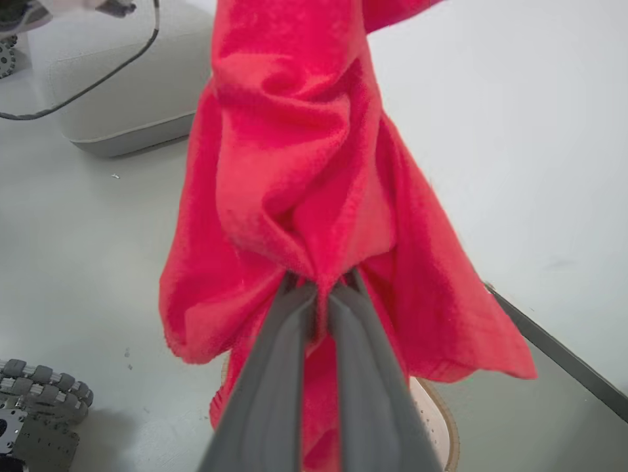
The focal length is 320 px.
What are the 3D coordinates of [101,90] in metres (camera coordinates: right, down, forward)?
(-0.531, -0.365, 0.782)

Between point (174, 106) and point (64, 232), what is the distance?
409mm

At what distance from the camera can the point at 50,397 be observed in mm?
364

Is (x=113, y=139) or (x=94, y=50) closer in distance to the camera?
(x=94, y=50)

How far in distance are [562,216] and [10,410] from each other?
0.76 metres

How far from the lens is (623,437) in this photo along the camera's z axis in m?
0.51

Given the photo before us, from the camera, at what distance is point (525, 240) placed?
0.55 m

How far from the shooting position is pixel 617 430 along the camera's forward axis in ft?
1.69

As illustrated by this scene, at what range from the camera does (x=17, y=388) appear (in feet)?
1.14

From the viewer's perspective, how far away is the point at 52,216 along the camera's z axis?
2.549 feet

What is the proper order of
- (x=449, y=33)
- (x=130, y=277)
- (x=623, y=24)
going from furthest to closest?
(x=130, y=277)
(x=449, y=33)
(x=623, y=24)

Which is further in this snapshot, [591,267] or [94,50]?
[94,50]

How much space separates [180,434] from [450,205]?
2.013 ft

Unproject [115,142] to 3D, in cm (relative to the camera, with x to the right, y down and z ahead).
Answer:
(-54.8, -26.0, 87.2)

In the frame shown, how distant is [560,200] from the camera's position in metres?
0.48

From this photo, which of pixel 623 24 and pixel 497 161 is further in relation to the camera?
pixel 497 161

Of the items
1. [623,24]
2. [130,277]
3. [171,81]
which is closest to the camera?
[623,24]

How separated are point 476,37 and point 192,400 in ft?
2.33

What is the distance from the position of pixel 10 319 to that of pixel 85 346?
179 millimetres

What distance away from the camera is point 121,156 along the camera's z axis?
98.0cm

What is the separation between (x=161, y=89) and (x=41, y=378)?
0.70m

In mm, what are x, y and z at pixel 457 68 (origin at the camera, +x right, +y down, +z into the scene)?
(247, -289, 553)

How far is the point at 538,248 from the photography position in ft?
1.74
